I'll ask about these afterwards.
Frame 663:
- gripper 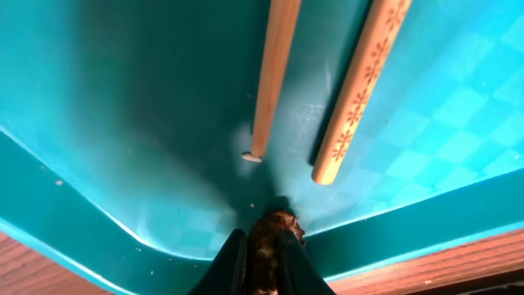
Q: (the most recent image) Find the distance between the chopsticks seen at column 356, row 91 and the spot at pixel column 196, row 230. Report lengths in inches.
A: around 3.2 inches
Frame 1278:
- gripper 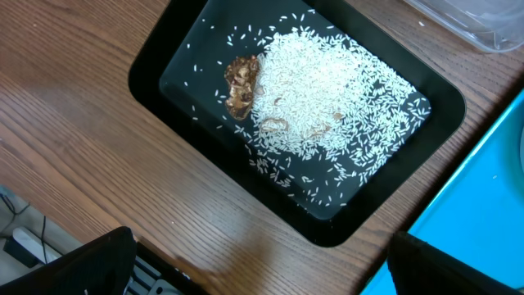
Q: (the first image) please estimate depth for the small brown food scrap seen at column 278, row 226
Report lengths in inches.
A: around 3.9 inches
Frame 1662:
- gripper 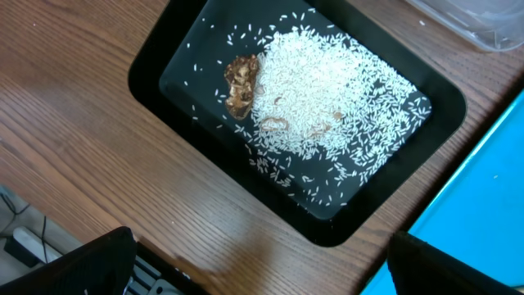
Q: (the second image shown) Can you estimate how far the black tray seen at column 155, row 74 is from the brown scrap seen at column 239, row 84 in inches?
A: around 3.9 inches
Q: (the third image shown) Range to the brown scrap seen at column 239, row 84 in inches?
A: around 10.2 inches
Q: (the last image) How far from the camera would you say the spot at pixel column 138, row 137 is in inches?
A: around 12.5 inches
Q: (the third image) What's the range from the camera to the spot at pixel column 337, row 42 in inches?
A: around 10.1 inches
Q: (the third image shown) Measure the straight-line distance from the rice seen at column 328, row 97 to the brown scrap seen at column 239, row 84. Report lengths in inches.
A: around 3.5 inches
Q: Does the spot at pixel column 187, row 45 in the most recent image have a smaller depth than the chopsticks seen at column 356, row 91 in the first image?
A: no
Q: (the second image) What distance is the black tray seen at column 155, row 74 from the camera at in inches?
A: around 11.3 inches
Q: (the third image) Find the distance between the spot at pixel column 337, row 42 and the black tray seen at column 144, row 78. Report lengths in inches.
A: around 7.8 inches
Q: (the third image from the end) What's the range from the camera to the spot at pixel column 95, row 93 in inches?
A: around 2.8 inches
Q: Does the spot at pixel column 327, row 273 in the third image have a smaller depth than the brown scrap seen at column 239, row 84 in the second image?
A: no
